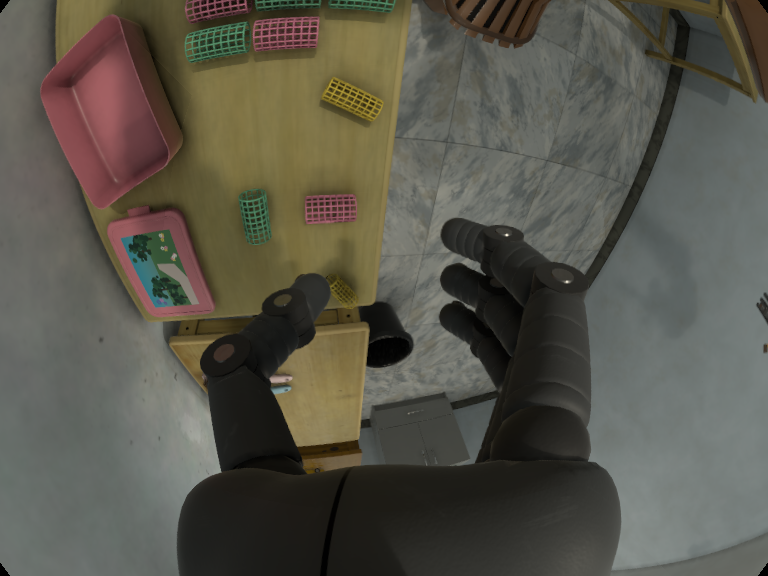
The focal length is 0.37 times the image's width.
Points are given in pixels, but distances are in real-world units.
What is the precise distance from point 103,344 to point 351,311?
0.498 meters

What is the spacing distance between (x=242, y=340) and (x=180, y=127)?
304mm

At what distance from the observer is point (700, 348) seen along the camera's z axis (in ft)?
3.168

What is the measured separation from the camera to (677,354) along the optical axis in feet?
3.763

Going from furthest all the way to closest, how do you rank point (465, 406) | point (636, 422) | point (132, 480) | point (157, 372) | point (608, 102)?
point (465, 406) → point (636, 422) → point (608, 102) → point (157, 372) → point (132, 480)

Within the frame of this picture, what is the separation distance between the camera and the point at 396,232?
4.404 feet

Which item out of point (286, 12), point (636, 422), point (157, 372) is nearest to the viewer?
point (286, 12)

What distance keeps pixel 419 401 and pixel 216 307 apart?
270.9 cm

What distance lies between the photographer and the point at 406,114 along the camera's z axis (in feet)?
3.136

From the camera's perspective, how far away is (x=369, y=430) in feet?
9.408

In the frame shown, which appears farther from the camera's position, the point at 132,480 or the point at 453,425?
the point at 453,425

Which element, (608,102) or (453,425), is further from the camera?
(453,425)

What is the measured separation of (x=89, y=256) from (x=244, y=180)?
28.3 centimetres

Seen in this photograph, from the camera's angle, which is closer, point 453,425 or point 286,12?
point 286,12

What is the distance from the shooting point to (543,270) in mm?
74

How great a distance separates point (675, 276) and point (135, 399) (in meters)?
2.528

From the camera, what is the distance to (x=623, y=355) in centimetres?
163.1

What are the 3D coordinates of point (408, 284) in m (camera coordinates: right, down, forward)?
(0.139, -0.020, 1.608)

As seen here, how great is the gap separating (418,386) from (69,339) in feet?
8.774

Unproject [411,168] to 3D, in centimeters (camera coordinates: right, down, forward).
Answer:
(11.6, -50.5, 112.6)

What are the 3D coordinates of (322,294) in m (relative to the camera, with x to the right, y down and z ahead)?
(-0.028, 0.003, 0.126)

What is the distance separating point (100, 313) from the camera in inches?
11.03

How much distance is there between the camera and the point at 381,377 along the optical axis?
231.2 centimetres
